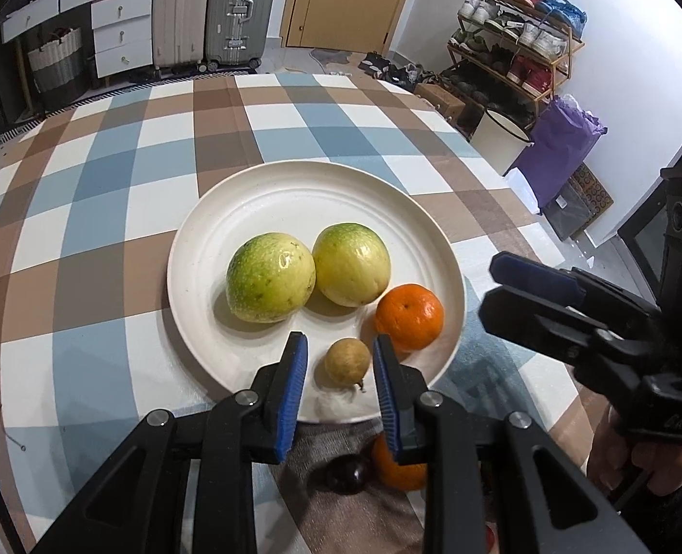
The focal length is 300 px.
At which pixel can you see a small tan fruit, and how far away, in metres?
(346, 361), 0.152 metres

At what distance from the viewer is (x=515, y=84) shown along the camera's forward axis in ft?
3.248

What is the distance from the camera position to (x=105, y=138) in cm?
23.0

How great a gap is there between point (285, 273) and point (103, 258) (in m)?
0.149

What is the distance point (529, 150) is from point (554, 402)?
1.265m

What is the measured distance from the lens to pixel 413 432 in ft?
0.232

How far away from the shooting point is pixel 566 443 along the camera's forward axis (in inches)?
6.77

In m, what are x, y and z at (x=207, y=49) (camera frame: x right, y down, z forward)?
(-0.722, -1.208, 1.118)

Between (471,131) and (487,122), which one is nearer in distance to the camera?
(487,122)

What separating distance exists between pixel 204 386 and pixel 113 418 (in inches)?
2.51

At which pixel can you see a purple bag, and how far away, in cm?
(559, 151), 92.3 cm

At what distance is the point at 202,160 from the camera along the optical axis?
0.794ft

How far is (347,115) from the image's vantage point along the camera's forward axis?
13.67 inches

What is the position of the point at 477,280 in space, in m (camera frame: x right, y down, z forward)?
(0.120, 0.004, 0.242)

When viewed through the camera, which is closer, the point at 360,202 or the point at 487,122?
the point at 360,202

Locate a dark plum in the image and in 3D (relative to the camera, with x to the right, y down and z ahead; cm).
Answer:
(348, 474), at (0.4, 9.6, 12.2)

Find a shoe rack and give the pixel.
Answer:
[514,43]

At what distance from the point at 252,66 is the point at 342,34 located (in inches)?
36.26

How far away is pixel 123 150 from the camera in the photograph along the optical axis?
226 mm

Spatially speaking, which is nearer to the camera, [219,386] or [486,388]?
[219,386]

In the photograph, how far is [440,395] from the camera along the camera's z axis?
0.261 feet

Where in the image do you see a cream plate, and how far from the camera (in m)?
(300, 194), 0.230 m
